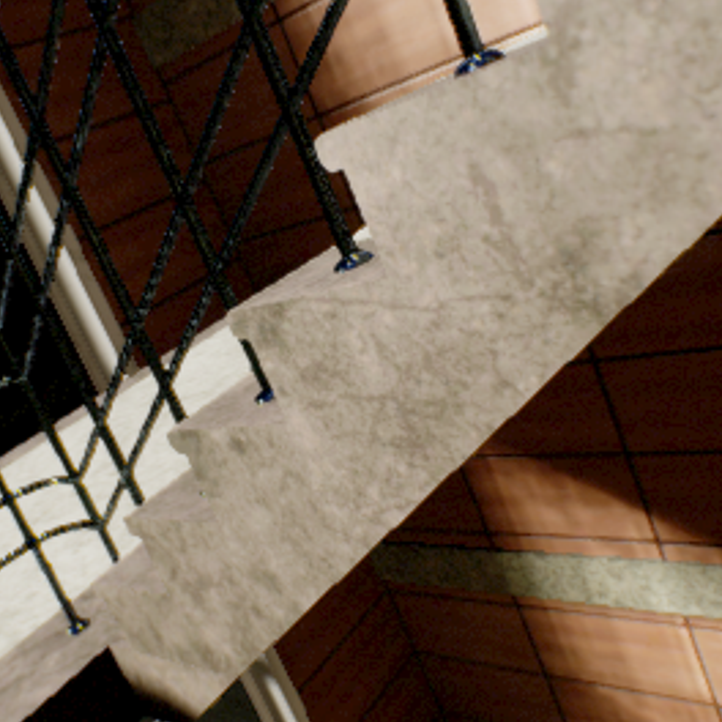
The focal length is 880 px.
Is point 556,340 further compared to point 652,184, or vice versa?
point 556,340

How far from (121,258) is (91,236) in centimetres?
329

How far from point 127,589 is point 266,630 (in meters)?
0.41

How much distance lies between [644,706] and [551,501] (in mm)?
1326

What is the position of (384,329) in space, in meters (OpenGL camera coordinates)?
(0.02, 0.04, -1.03)

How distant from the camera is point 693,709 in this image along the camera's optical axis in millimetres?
4810

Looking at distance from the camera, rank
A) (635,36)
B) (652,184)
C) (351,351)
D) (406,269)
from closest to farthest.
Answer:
(635,36)
(652,184)
(406,269)
(351,351)

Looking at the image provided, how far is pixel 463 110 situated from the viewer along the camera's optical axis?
83cm

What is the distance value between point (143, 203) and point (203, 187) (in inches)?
17.7

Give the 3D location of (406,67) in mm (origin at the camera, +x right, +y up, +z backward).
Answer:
(197, 1353, -3960)

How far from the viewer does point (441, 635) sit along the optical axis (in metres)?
5.80

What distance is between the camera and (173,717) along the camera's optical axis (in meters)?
1.94

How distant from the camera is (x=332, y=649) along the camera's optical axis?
549 cm

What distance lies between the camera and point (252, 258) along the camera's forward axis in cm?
516

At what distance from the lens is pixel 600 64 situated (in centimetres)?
74

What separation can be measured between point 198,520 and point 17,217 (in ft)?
2.11

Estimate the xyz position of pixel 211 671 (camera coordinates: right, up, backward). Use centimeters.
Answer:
(-30, -60, -172)

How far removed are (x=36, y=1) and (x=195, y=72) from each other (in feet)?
2.91

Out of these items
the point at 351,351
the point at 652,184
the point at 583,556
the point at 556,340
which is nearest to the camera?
the point at 652,184

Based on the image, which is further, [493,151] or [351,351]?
[351,351]

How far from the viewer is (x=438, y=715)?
20.2 feet

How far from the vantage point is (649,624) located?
185 inches

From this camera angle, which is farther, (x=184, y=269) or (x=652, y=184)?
(x=184, y=269)
